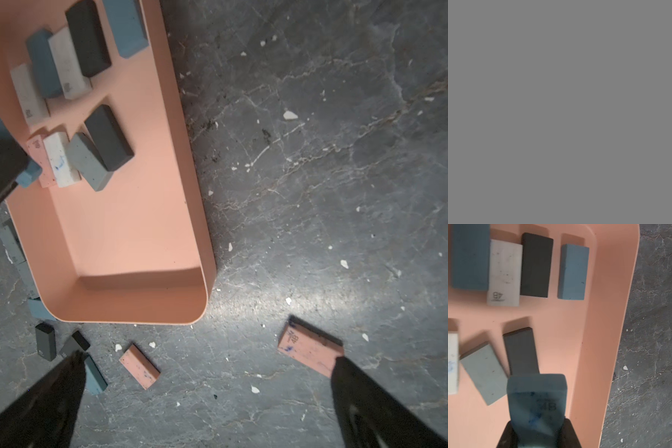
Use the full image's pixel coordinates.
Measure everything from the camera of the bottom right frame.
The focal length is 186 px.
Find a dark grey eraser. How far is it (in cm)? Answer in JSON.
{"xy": [521, 350], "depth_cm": 14.9}
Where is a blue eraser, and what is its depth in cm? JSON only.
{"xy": [536, 398], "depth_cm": 7.6}
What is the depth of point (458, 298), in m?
0.14
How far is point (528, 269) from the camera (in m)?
0.14
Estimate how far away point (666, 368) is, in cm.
26.4
